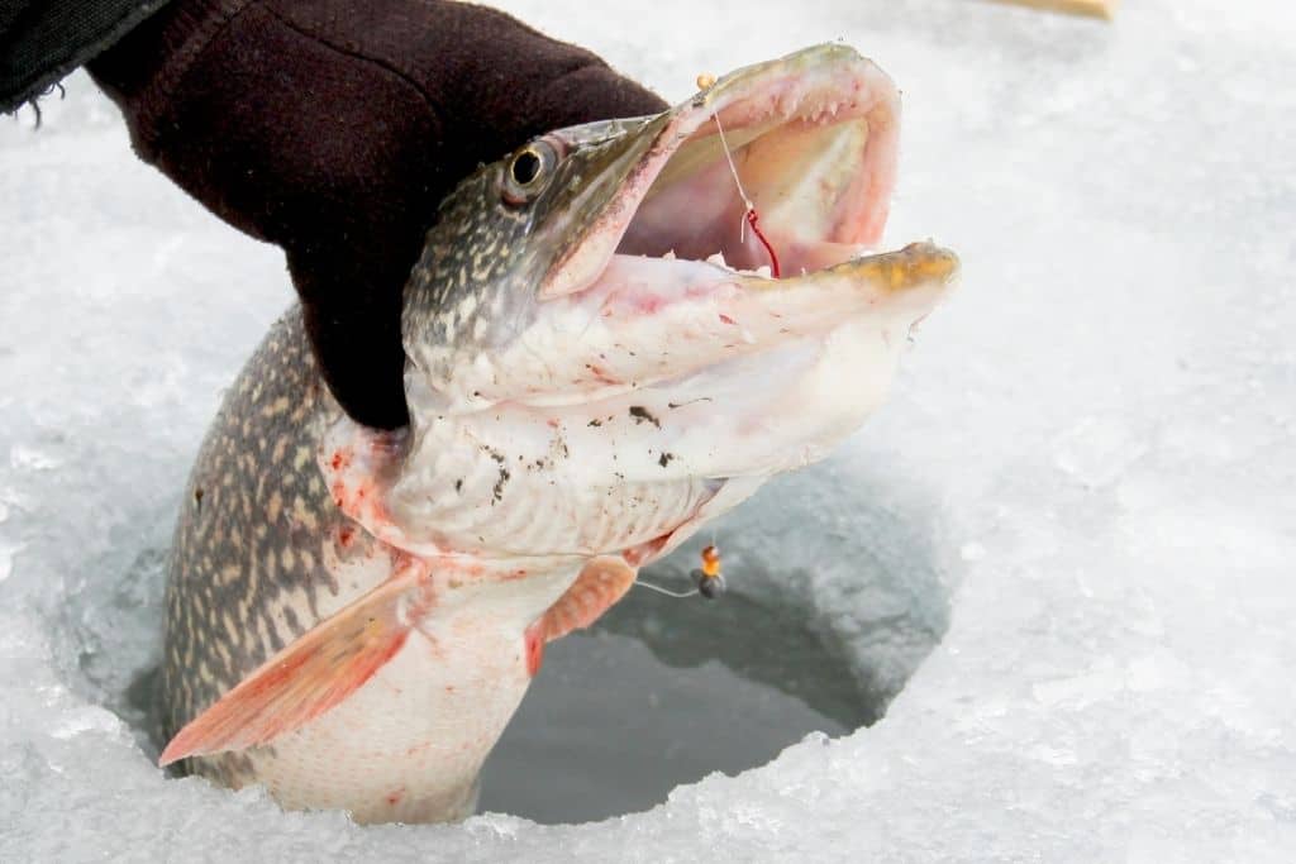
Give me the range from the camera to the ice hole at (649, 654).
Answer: Close to 0.756 m.
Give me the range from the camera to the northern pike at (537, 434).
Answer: Close to 0.511 m.
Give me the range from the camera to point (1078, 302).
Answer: Close to 0.754 m.
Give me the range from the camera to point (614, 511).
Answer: Close to 0.516 m.
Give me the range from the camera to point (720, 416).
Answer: Close to 0.491 m.
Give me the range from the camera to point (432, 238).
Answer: Close to 0.529 m.
